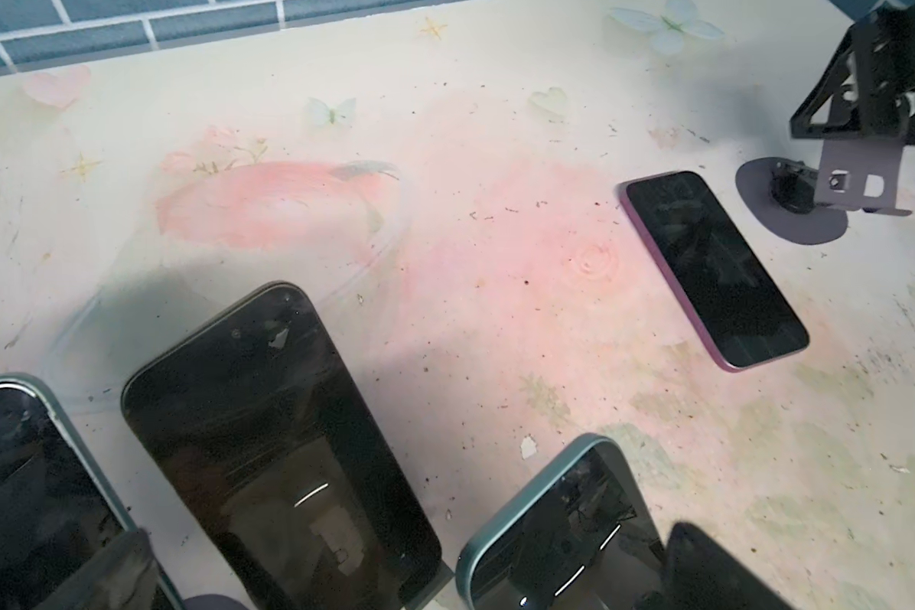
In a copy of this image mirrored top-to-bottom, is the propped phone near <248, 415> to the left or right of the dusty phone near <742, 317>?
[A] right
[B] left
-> [B]
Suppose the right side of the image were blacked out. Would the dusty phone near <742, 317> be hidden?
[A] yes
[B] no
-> [A]
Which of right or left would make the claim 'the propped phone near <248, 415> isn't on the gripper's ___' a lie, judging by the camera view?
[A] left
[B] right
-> [A]
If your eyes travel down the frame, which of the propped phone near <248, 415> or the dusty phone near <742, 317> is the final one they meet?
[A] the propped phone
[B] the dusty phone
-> [A]
